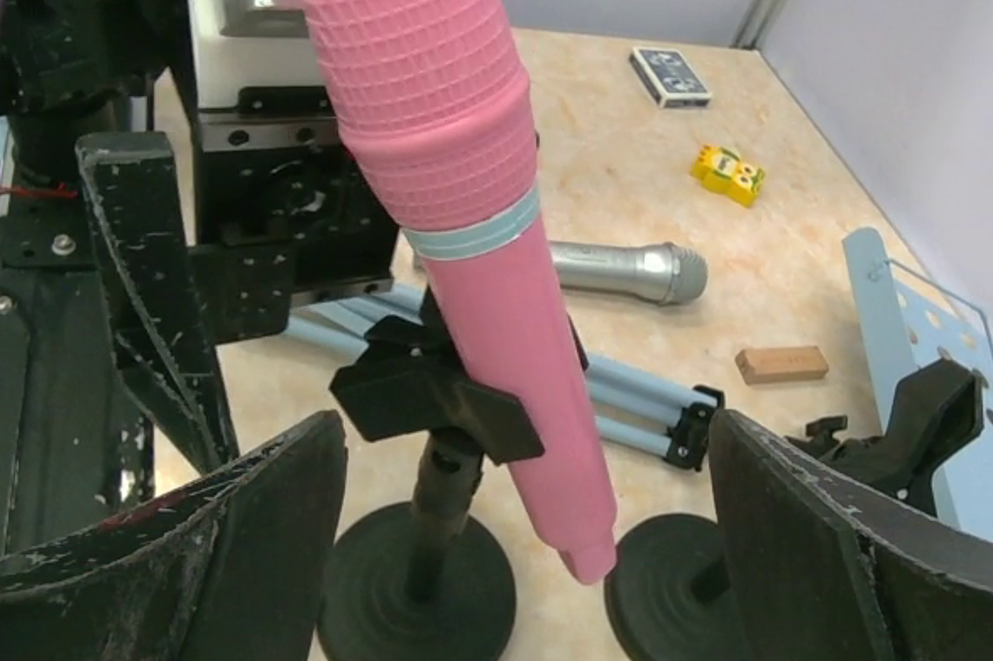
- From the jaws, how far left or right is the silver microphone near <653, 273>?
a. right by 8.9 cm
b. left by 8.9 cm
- a
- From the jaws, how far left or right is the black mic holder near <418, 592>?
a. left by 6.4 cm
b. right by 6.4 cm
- a
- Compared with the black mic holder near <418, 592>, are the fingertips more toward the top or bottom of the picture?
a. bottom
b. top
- b
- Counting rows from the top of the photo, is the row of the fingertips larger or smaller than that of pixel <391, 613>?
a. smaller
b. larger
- a
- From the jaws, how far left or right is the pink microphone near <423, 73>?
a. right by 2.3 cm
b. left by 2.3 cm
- b
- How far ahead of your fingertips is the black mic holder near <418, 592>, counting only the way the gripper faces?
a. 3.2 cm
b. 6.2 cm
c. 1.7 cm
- b
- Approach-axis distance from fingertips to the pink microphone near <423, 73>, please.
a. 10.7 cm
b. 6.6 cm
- b
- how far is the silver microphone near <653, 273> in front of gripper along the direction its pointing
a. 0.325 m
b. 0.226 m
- a
